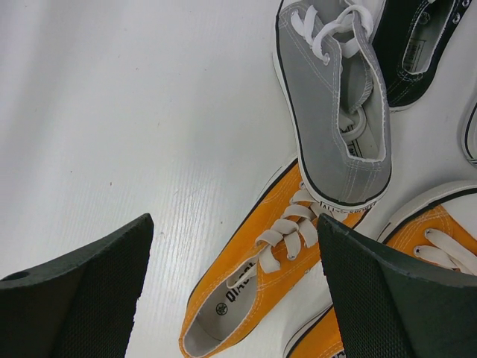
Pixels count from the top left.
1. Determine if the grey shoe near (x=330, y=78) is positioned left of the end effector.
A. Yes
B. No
B.
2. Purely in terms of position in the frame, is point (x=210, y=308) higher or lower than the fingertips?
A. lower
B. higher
A.
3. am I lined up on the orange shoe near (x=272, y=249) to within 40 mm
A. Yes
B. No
B.
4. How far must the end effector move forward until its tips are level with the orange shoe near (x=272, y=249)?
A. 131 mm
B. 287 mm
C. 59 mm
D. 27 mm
D.
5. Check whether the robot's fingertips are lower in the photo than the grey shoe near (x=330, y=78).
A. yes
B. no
A.
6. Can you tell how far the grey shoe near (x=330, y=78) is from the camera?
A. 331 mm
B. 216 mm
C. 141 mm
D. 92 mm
B.
